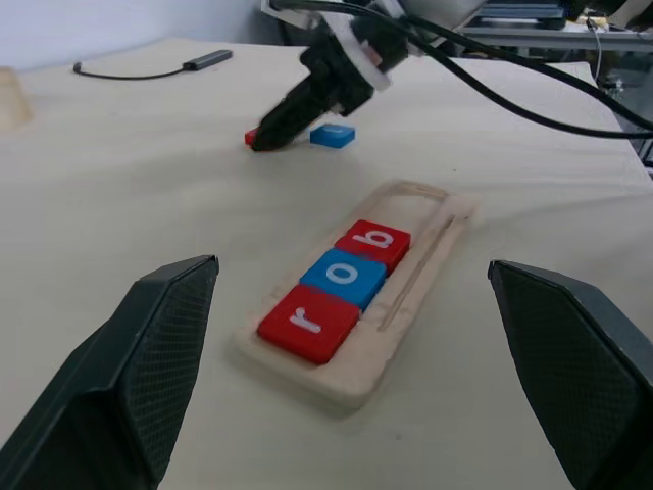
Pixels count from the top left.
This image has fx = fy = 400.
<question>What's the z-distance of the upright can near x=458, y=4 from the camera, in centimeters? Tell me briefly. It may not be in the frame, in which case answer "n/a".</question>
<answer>n/a</answer>
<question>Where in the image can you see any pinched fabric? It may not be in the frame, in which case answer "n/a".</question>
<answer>n/a</answer>
